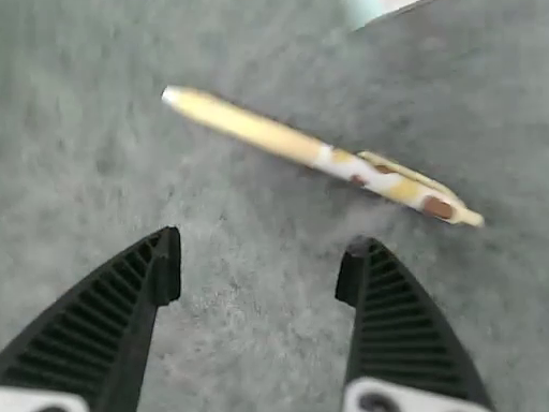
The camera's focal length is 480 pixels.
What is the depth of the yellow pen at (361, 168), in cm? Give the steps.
Actual size ≈ 15.1 cm
Edge pixels: (164, 90), (483, 216)
Size in pixels = sqrt((483 - 164)^2 + (216 - 90)^2) = 343 px
Distance from the camera = focal length * actual size / size in pixels = 480 * 15.1 / 343 = 21.1 cm
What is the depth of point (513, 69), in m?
0.22
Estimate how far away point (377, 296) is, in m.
0.10
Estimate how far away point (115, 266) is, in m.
0.10
